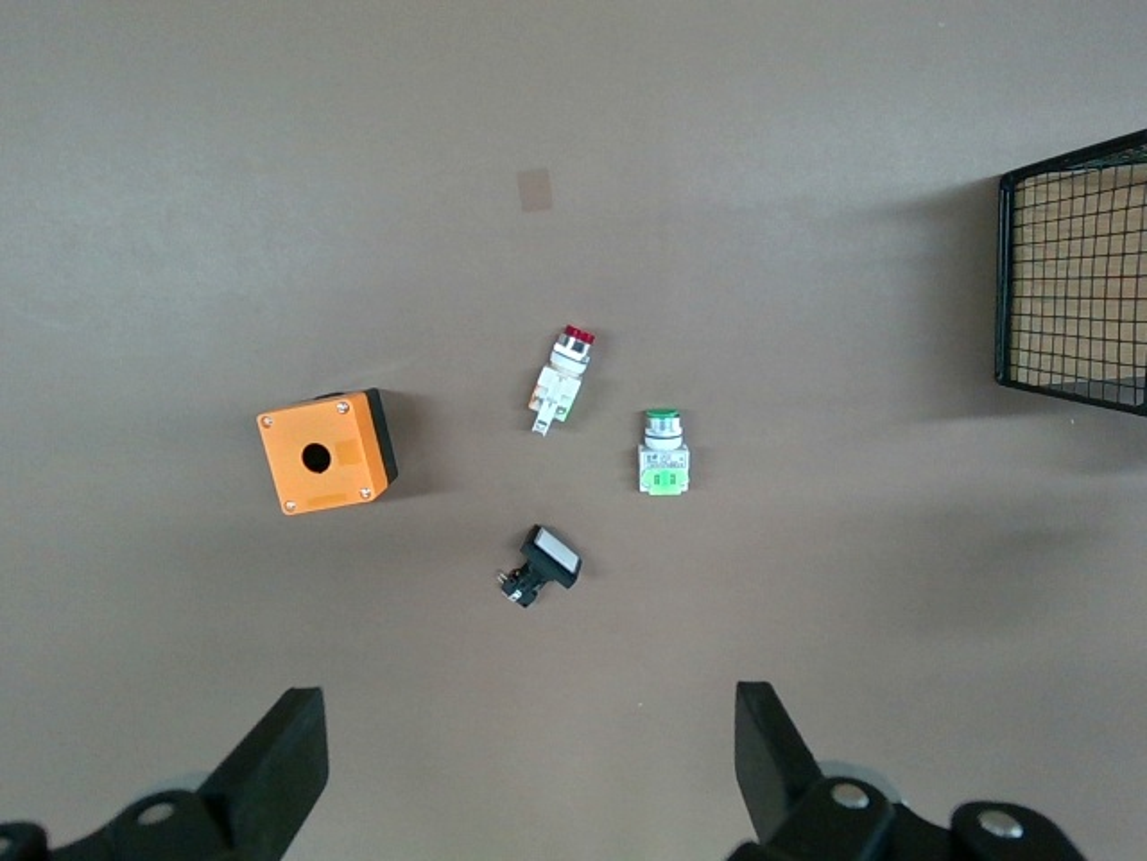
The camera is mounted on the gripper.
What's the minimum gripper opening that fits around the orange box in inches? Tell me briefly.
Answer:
About 3.5 in.
